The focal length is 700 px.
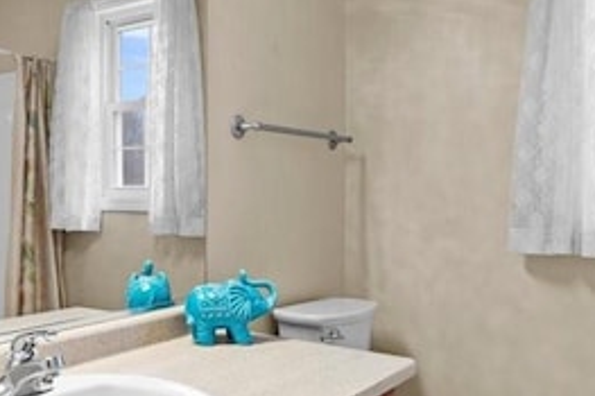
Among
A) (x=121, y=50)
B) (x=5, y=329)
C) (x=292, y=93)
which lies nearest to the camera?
(x=5, y=329)

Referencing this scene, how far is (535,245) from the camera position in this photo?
230cm

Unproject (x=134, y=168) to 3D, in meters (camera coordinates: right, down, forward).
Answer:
(-0.40, -0.07, 1.67)

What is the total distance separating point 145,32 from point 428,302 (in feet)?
4.67

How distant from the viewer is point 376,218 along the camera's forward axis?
8.71 feet

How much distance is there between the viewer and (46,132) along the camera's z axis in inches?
56.4

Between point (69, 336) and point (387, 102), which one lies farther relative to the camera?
point (387, 102)

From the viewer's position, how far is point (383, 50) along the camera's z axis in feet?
8.64

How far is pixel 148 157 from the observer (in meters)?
1.70

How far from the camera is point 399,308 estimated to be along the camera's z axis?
2.62 m

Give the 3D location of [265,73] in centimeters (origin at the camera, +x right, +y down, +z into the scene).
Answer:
(-11, -39, 220)

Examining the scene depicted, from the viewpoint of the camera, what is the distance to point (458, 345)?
8.27 feet

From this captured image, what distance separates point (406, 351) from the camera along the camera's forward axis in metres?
2.62

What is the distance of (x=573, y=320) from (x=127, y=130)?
153cm

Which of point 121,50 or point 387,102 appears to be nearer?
point 121,50

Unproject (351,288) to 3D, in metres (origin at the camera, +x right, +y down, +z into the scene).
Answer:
(0.19, 0.34, 2.71)

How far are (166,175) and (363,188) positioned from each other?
3.55 ft

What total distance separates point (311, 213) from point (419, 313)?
528 mm

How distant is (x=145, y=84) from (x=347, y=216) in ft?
3.95

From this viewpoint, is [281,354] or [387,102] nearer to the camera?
[281,354]

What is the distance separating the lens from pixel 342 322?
2237 mm

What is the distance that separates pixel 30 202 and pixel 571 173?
1591mm

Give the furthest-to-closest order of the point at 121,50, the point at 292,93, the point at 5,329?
the point at 292,93 → the point at 121,50 → the point at 5,329
